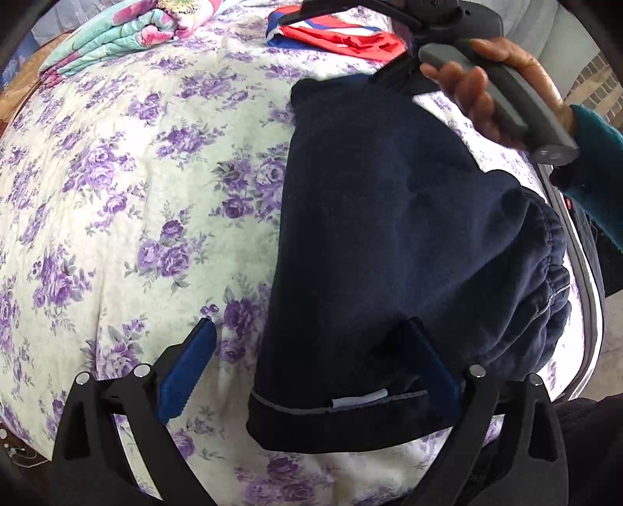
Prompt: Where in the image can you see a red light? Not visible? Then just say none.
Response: none

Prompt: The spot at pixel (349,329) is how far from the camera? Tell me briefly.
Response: Depth: 96 mm.

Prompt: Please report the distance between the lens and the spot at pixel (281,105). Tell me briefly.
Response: Close to 200 mm.

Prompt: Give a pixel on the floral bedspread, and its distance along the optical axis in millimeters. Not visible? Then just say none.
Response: (116,194), 131 mm

